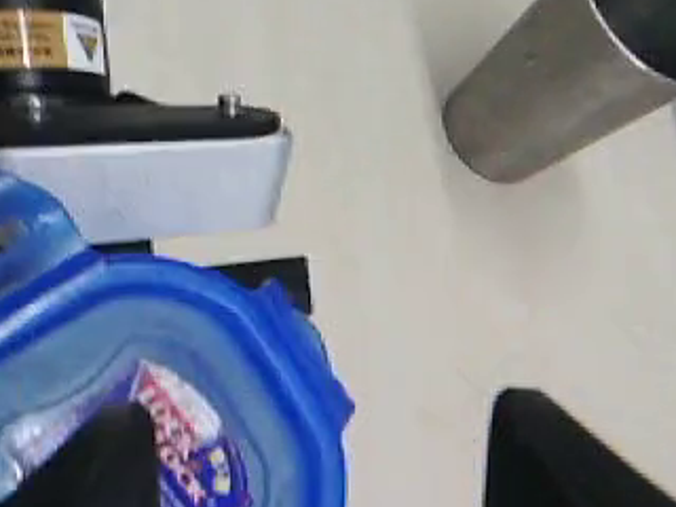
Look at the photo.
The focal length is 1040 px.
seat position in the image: Not visible.
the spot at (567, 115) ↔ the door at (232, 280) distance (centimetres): No door in this image.
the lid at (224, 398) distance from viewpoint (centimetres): 21.1
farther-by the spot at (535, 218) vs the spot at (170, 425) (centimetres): 32.8
